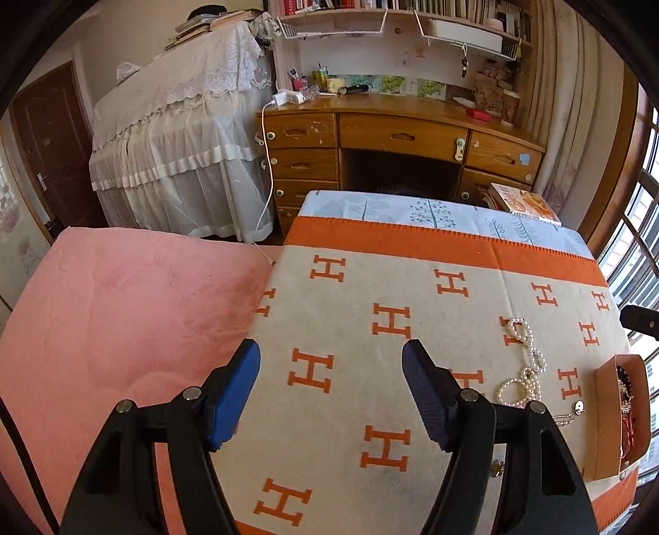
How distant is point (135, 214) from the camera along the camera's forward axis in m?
1.254

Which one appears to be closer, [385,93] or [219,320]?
[219,320]

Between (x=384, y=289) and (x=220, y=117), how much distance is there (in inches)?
40.06

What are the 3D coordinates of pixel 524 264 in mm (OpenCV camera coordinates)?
(330, -26, 334)

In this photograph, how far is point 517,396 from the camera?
8.22 inches

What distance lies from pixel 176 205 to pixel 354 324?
1.321m

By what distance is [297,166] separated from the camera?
1015mm

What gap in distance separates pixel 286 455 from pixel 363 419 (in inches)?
3.35

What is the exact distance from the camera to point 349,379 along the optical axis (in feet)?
0.827

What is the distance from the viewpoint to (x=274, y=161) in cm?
101.9

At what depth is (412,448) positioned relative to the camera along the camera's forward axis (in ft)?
0.646

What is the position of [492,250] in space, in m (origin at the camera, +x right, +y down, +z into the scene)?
(0.275, -0.049, 0.358)

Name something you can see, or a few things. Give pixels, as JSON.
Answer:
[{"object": "lace-covered cabinet", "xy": [177, 136]}, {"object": "pink quilt", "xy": [102, 329]}]

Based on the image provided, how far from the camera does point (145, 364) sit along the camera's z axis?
15.92 inches

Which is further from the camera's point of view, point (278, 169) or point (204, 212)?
point (204, 212)

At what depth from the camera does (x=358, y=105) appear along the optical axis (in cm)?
80.9

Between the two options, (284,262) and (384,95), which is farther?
(384,95)

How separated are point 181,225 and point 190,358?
45.41 inches
